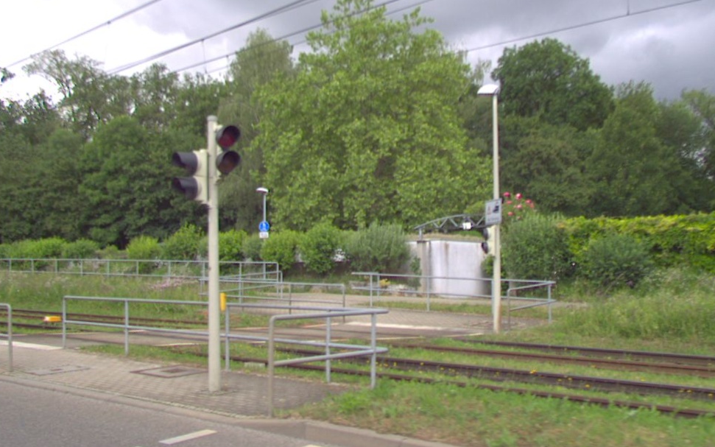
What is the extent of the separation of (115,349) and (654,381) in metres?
9.35

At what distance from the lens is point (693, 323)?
14.1 metres

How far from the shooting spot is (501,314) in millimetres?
19336

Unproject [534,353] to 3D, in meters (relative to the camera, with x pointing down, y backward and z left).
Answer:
(2.36, -13.76, -3.30)

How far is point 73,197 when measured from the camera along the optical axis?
70.3 metres

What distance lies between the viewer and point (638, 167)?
67476mm

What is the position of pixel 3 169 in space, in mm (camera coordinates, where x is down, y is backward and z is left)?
(-5641, -76873, 37566)

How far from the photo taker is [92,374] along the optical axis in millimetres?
10348

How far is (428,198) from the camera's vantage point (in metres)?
45.8

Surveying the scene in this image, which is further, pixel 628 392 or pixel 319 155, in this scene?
pixel 319 155

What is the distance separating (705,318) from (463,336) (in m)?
4.74

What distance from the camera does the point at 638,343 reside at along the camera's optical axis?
14376 millimetres

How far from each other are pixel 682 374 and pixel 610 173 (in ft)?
193

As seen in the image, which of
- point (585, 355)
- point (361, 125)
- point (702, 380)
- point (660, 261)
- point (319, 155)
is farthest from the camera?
point (319, 155)

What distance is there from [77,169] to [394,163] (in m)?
35.8

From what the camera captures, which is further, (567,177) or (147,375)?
(567,177)

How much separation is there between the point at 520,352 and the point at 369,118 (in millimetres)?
41699

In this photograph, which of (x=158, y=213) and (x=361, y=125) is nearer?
(x=361, y=125)

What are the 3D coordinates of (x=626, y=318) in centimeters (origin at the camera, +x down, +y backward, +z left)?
(189, -1508, -545)

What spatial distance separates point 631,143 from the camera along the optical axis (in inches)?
2627

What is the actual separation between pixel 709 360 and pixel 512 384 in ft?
14.8

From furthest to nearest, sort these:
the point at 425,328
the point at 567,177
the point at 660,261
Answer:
1. the point at 567,177
2. the point at 660,261
3. the point at 425,328

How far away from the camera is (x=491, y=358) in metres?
12.6
